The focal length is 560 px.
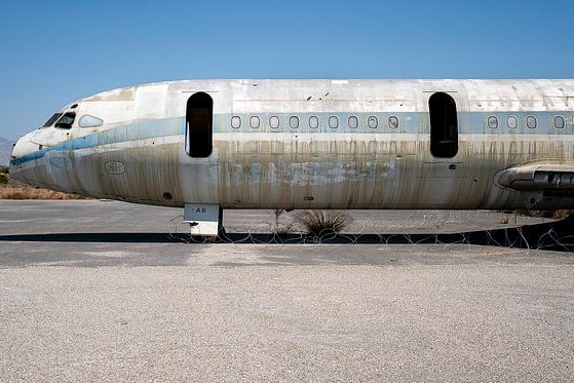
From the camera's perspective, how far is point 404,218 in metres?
21.5

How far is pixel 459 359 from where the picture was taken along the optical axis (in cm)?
505

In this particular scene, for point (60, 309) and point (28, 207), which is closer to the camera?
point (60, 309)

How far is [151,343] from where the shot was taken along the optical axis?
5311 mm

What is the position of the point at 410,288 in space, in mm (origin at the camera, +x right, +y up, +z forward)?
(1749, -1377, 8056)

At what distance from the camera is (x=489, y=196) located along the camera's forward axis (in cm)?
1376

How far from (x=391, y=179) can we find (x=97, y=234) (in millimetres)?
8123

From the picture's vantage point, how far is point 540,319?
6460 mm

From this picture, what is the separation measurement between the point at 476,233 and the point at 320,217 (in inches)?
177

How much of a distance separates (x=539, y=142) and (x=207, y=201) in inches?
314

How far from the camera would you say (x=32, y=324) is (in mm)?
5824

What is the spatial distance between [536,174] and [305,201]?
529 cm

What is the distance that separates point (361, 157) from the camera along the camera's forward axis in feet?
43.2

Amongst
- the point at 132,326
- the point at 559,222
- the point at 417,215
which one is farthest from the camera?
the point at 417,215

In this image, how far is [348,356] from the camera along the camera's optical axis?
509 cm

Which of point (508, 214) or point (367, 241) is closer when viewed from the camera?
point (367, 241)

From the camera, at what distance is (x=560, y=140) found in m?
13.4

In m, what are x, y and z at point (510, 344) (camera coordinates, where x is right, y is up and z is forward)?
(2.16, -1.48, 5.53)

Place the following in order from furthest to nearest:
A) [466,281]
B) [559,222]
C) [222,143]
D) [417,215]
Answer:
[417,215]
[559,222]
[222,143]
[466,281]

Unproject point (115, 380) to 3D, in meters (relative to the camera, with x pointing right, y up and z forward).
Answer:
(-1.37, -1.51, 4.37)

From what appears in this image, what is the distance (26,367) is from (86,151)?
932cm

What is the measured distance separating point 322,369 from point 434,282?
4.16 m
